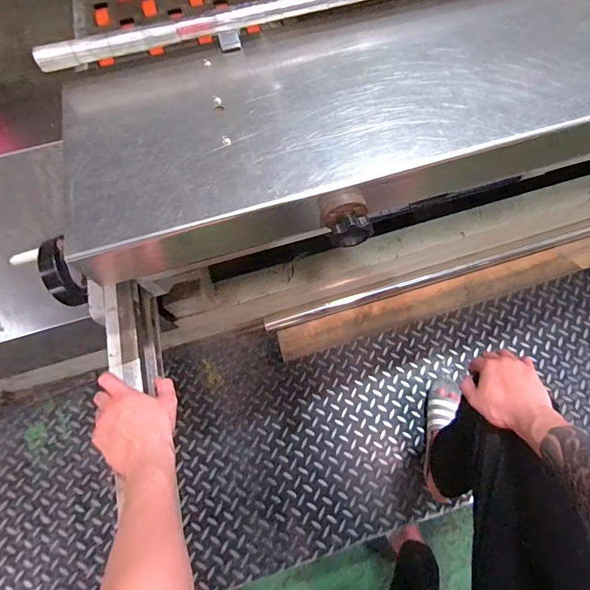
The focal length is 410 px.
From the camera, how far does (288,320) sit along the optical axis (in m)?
1.21

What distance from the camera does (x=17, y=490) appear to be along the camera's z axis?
4.072 ft

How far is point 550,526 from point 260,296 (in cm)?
74.7

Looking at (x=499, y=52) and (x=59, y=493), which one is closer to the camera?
(x=499, y=52)

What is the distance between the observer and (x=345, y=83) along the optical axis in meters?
0.58

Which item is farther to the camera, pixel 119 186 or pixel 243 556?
pixel 243 556

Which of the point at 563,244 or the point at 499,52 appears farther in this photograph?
the point at 563,244

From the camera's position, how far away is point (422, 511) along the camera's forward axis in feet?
3.51

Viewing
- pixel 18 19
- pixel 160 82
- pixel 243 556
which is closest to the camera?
pixel 160 82

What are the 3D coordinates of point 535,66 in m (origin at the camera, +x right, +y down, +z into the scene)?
(0.363, -0.344, 0.549)

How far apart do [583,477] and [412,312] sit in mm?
815

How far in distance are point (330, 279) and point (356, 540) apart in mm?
650

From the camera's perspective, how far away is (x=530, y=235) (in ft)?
3.80

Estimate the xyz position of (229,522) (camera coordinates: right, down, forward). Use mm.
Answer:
(-154, 564, 1127)

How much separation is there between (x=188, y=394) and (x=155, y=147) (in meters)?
0.81

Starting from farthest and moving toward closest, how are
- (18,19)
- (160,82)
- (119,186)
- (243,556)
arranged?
1. (243,556)
2. (18,19)
3. (160,82)
4. (119,186)

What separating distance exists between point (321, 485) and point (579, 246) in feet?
3.44

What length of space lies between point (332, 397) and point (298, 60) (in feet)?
2.86

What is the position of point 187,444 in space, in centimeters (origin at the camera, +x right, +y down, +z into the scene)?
(-27.7, 39.3, 119.4)

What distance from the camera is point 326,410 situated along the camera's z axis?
1.18 meters

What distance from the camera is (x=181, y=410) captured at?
1215 millimetres

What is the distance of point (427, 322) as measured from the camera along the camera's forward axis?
1214 millimetres

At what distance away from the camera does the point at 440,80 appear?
0.56m
